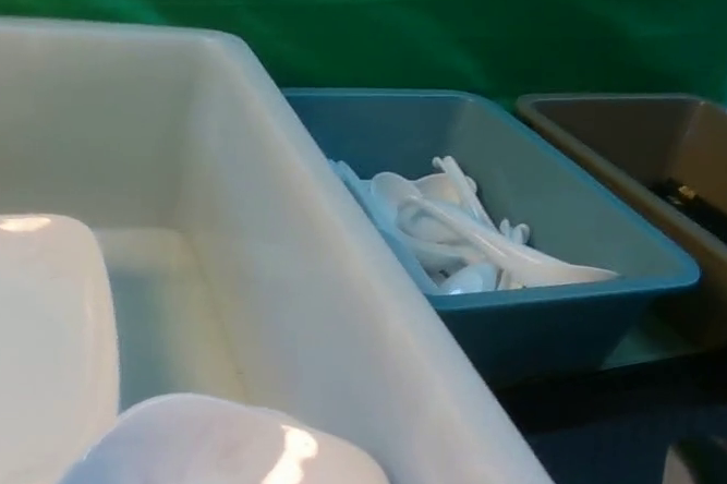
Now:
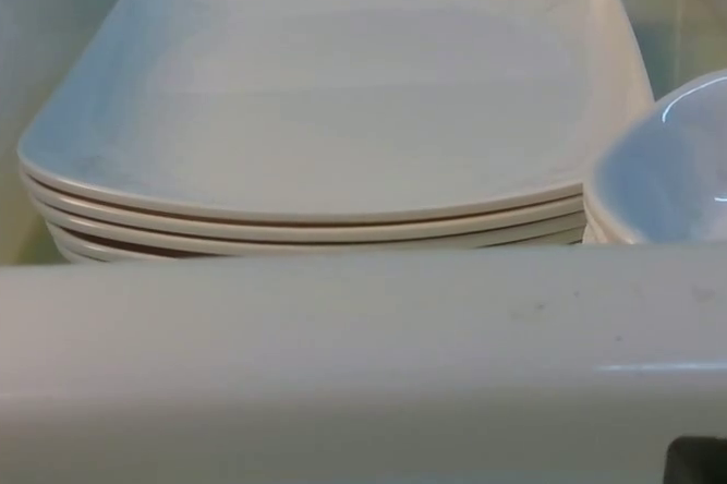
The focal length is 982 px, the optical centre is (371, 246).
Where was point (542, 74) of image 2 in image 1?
[40, 346]
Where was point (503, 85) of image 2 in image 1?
[5, 357]
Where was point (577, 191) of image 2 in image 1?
[53, 475]
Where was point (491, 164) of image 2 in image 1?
out of view
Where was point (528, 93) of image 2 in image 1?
[26, 365]
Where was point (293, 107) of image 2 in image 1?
out of view
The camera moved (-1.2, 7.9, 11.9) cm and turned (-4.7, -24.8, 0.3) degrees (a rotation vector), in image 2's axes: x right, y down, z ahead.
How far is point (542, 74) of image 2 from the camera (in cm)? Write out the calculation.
Same point in image 1: (40, 346)
Lens distortion: small
With the camera's turn undone = (40, 346) rotated by (4.7, 24.8, -0.3) degrees = (478, 262)
Parallax in y = 262 - 74 = 188 px
Pixels from centre = 262 - 246 = 16 px
Depth = (focal length * move down - pixels from centre * move ahead) / parallax = (982 * 7.9 - 16 * 11.9) / 188 = (7757.8 - 190.4) / 188 = 7567.4 / 188 = 40.3 cm
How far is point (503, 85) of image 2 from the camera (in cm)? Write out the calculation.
Same point in image 1: (5, 357)
Lens distortion: small
With the camera's turn undone = (5, 357) rotated by (4.7, 24.8, -0.3) degrees = (447, 271)
Parallax in y = 271 - 85 = 186 px
Pixels from centre = 271 - 246 = 25 px
Depth = (focal length * move down - pixels from centre * move ahead) / parallax = (982 * 7.9 - 25 * 11.9) / 186 = (7757.8 - 297.5) / 186 = 7460.3 / 186 = 40.1 cm
